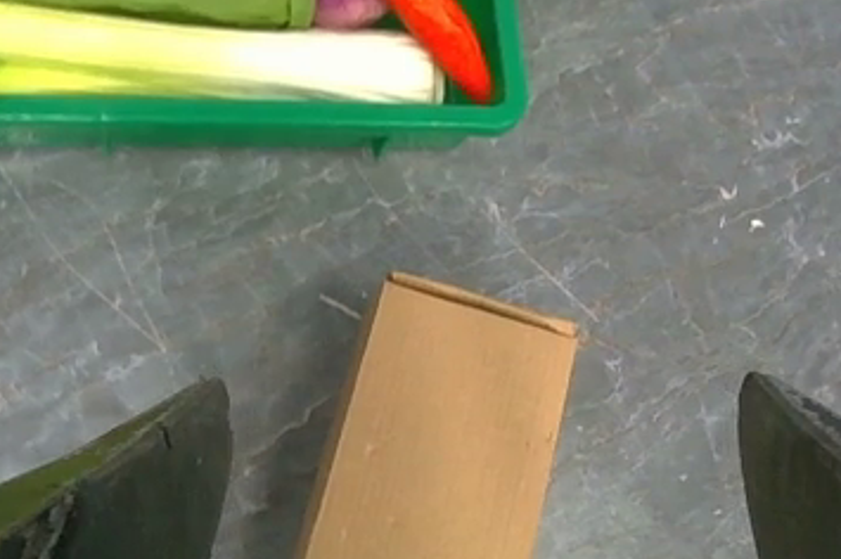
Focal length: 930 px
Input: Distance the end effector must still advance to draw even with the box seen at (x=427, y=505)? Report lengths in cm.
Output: 9.5
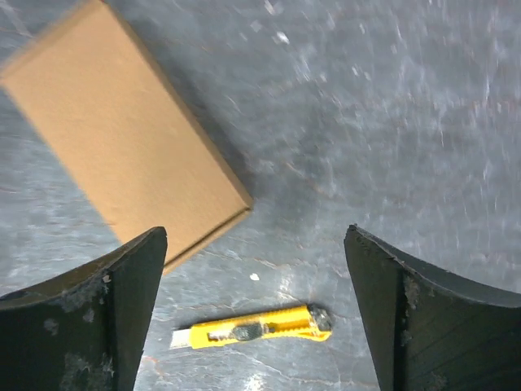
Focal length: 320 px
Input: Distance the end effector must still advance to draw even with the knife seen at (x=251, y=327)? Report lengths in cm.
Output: 0.7
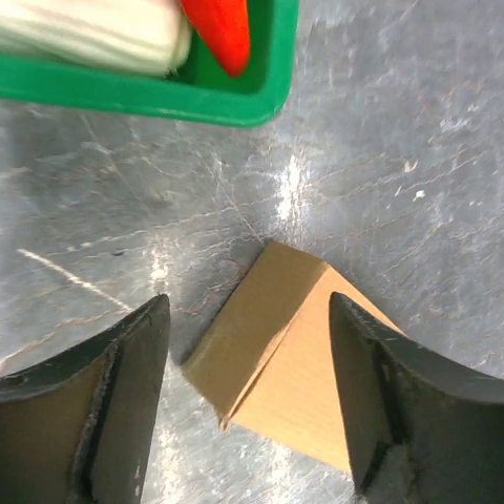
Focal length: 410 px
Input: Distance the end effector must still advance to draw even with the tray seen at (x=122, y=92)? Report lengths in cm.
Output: 4.0
